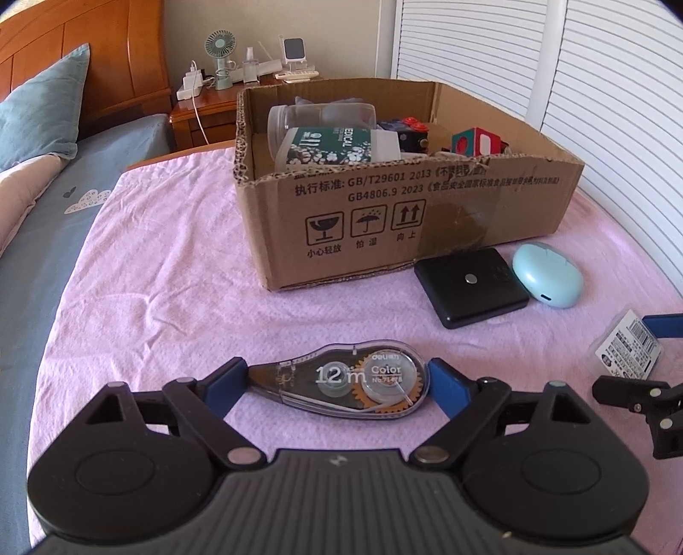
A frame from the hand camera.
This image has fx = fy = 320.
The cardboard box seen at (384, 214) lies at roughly 0.166 m from the camera.
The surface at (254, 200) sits 0.138 m from the camera.
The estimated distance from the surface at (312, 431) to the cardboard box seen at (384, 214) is 0.116 m.
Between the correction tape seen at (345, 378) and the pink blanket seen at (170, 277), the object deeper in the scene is the pink blanket.
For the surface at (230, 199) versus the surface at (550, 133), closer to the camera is the surface at (230, 199).
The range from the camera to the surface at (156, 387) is 0.145 m.
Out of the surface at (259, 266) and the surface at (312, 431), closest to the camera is the surface at (312, 431).
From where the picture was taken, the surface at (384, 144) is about 0.204 m away.
